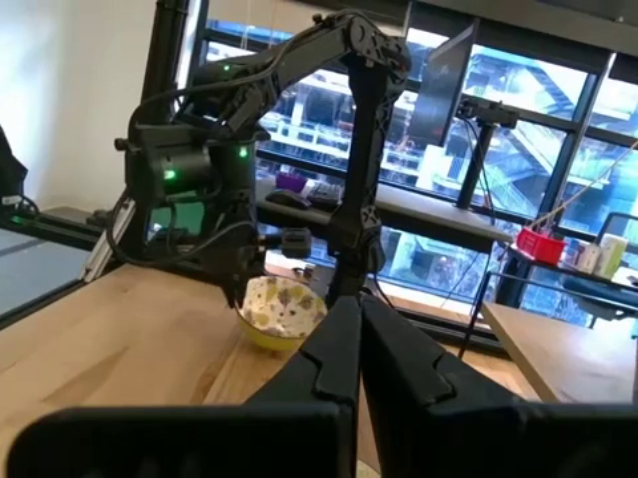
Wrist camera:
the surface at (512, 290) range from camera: 2.9 m
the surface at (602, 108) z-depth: 3.3 m
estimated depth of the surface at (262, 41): 3.2 m
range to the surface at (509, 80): 3.4 m
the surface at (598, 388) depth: 0.3 m
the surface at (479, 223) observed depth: 1.3 m
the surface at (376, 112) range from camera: 0.6 m
